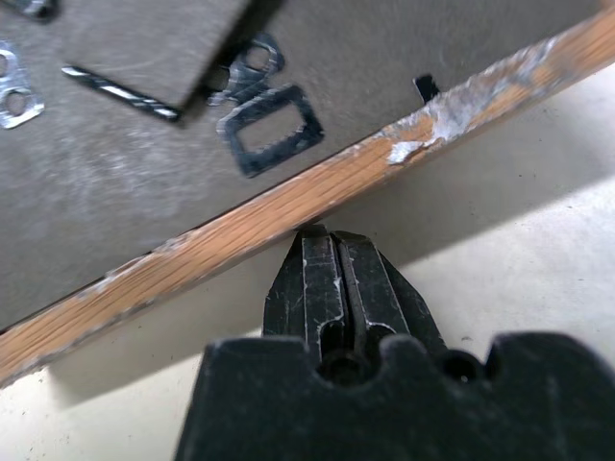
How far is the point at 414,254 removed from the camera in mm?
110

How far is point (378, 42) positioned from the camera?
9.1 cm

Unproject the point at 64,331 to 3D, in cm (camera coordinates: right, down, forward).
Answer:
(-6.2, 2.7, 9.9)

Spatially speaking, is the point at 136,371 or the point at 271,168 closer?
the point at 271,168

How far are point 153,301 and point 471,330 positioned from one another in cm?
8.4

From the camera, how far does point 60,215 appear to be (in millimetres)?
104

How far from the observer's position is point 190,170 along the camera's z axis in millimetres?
98

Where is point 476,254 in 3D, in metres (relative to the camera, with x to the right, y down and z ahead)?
(0.050, 0.007, 0.109)

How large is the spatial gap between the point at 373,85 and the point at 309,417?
0.074m

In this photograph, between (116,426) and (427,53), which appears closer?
(427,53)

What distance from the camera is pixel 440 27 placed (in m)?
0.090

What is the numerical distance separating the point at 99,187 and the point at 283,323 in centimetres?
6.8

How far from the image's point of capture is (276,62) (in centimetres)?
9.5

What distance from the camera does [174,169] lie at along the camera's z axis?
0.323ft

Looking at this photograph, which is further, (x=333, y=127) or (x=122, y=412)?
(x=122, y=412)

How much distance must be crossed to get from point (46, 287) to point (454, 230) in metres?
0.118

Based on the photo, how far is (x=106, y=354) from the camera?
132 mm

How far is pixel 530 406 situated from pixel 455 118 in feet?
0.206

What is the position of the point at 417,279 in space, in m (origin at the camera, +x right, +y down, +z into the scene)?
(0.033, 0.014, 0.108)

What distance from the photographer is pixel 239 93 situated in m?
0.096

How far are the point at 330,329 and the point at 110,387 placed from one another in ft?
0.337
